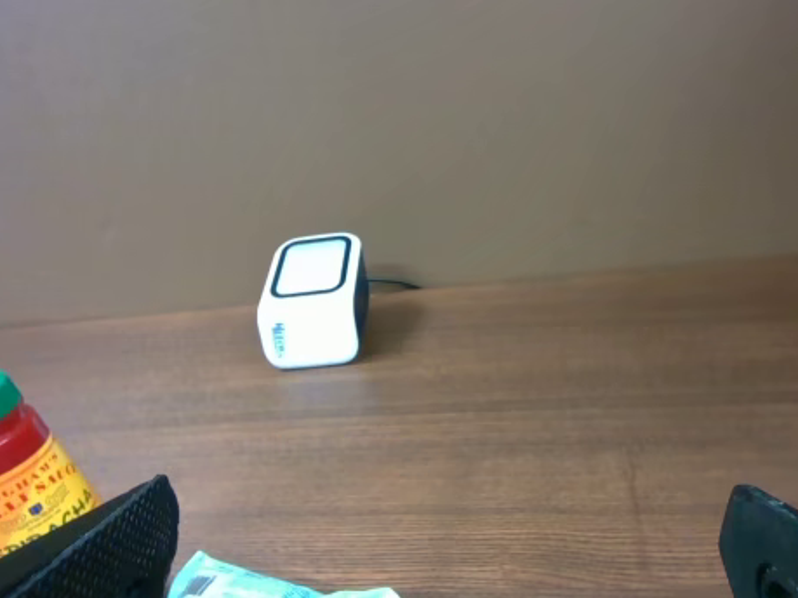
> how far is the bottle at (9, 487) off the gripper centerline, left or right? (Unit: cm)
18.5 cm left
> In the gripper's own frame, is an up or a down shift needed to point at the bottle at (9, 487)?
down
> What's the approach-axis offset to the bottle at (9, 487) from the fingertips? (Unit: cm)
10.7 cm
